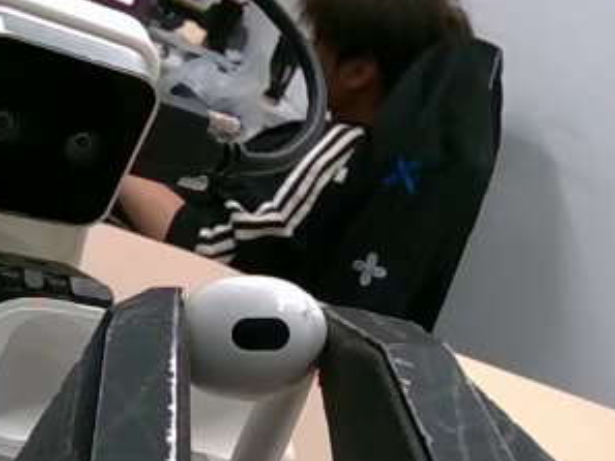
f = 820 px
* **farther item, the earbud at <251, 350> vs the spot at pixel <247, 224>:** spot at pixel <247, 224>
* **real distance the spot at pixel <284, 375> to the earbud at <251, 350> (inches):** 0.2
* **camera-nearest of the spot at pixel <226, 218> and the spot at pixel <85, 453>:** spot at pixel <85, 453>
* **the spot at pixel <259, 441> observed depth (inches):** 4.5
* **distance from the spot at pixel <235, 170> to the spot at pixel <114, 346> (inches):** 5.2
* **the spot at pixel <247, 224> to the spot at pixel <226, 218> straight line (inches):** 1.2
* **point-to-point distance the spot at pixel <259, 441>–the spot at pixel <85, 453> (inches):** 2.1
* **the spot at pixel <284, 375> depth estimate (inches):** 3.8
